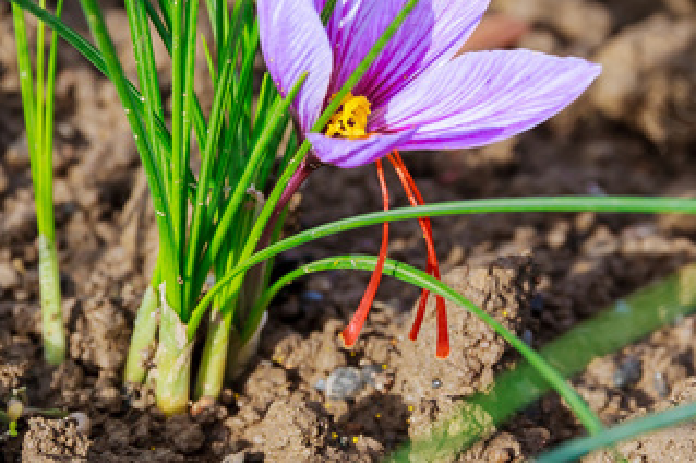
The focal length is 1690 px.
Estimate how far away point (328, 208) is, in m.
0.29
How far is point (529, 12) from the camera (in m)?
0.36
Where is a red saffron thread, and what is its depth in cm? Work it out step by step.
Position in the image: (430, 265)
Edges: (396, 151), (441, 359)
Size in the image = √((441 − 396)² + (359 − 151)²) = 213 px
Real size ≈ 2.8 cm
Distance from the camera = focal length × real size / size in the image = 1690 × 2.8 / 213 = 22.2 cm
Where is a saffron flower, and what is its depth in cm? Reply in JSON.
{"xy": [415, 53], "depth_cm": 21.9}
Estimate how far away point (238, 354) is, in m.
0.24
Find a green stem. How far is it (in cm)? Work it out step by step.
Position in the image: (51, 302)
Edges: (44, 234), (55, 363)
Size in the image = √((55 − 44)² + (363 − 234)²) = 129 px
Real size ≈ 1.9 cm
Distance from the camera = focal length × real size / size in the image = 1690 × 1.9 / 129 = 24.9 cm
